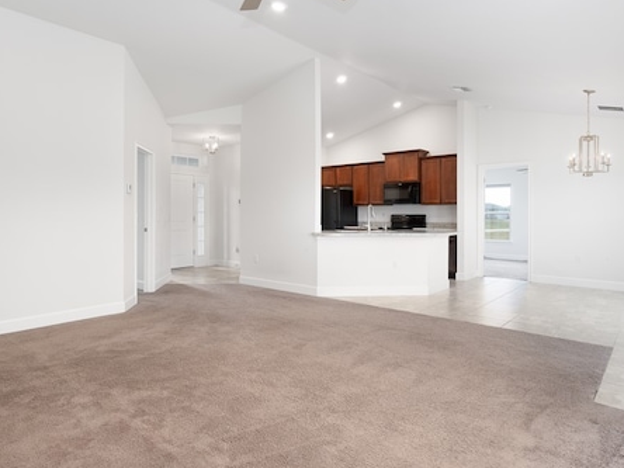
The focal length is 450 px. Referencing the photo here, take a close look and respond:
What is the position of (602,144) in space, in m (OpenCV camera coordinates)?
(4.39, -1.38, 6.97)

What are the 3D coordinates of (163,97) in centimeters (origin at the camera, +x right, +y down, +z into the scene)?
(-225, -207, 658)

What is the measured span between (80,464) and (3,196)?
308 cm

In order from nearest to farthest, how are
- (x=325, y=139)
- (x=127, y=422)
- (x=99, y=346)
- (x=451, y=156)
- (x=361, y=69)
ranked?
(x=127, y=422) < (x=99, y=346) < (x=361, y=69) < (x=451, y=156) < (x=325, y=139)

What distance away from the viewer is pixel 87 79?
15.1ft

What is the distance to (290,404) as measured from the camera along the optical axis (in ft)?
9.04

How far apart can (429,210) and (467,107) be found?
215 centimetres

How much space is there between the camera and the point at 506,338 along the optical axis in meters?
4.32

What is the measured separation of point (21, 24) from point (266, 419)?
4259 mm

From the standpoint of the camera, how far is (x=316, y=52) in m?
5.81

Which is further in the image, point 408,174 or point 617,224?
point 408,174

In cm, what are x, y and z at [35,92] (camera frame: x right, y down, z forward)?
(-273, -140, 421)

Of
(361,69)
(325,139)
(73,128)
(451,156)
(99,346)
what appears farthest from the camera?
(325,139)

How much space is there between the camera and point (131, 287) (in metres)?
5.42

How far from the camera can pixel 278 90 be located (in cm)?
670

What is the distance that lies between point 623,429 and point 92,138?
16.5ft

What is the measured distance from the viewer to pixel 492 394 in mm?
2987

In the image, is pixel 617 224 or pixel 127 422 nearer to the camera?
pixel 127 422

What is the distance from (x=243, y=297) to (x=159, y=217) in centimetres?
206

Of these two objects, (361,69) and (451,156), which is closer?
(361,69)

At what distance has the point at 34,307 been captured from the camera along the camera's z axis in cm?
432

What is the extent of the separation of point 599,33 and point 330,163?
23.6ft

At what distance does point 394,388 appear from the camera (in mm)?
3045
